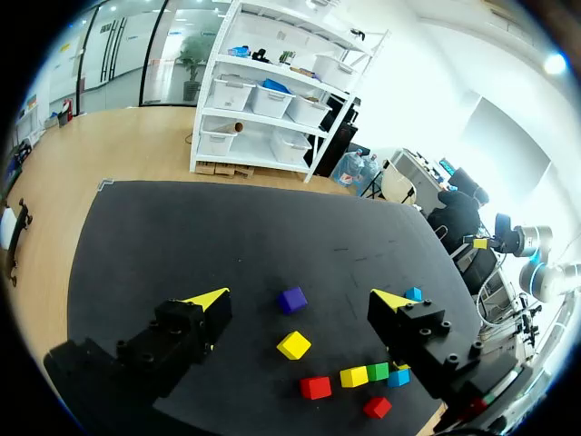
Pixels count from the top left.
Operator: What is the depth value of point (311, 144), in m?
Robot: 1.874 m
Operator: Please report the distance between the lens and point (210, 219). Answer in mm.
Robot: 324 mm
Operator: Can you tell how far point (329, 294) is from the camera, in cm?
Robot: 32.2 cm
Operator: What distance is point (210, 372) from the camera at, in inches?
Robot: 6.5 in
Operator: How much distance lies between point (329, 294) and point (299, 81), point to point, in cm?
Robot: 187.1 cm
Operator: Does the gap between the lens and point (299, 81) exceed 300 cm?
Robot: no
